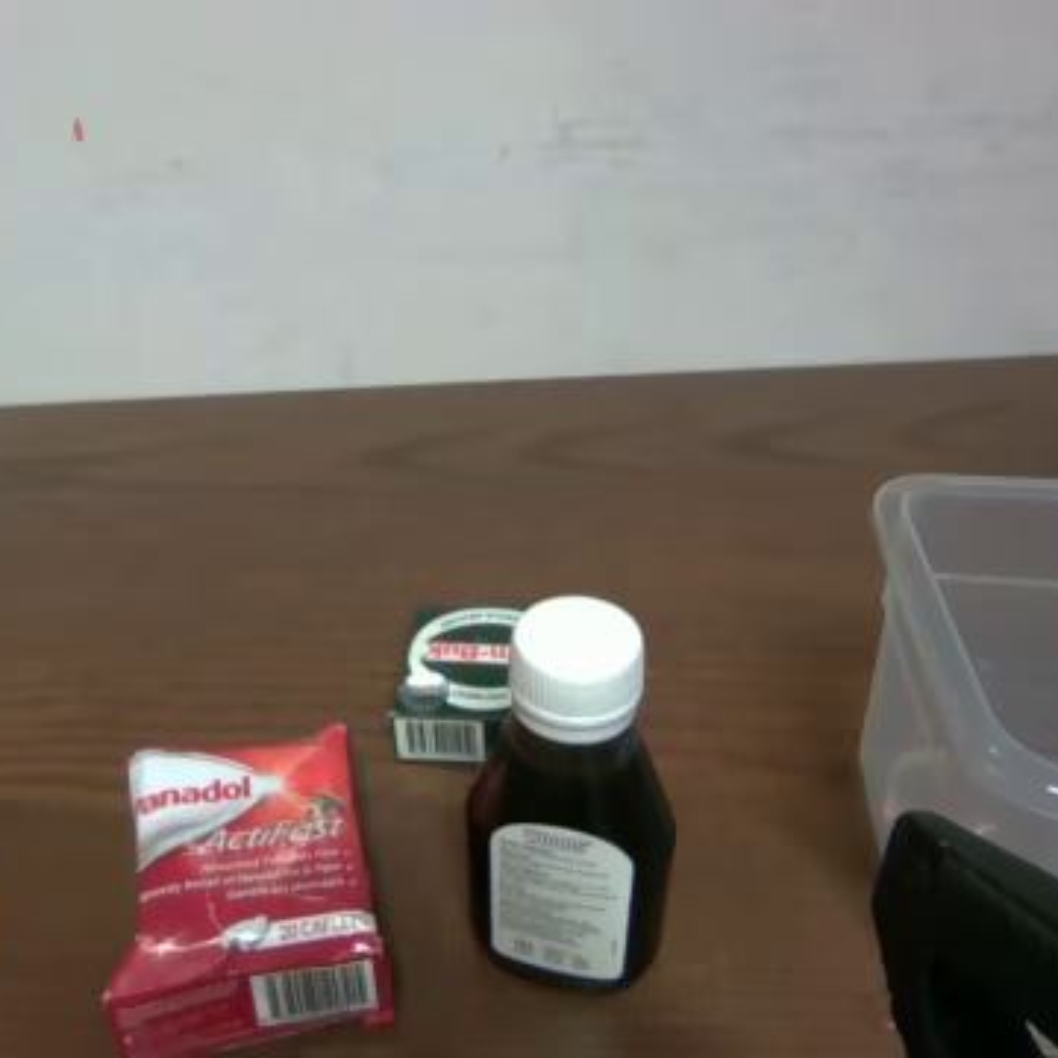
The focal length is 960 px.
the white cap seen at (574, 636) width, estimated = 0.03 m.
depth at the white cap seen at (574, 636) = 0.21 m.
